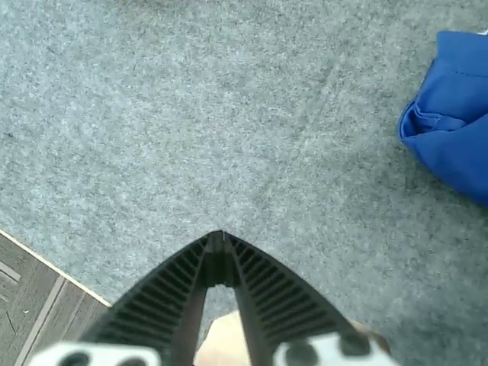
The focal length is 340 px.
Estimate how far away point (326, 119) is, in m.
0.250
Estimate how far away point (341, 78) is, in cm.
24.7
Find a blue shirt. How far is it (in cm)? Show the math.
Position in the image: (443, 125)
Opposite edges: (443, 31), (443, 181)
Apparent size = 181 - 31 = 150 px
Physical size ≈ 9.5 cm
Depth = focal length × physical size / apparent size = 340 × 9.5 / 150 = 21.5 cm
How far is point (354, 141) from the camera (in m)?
0.247
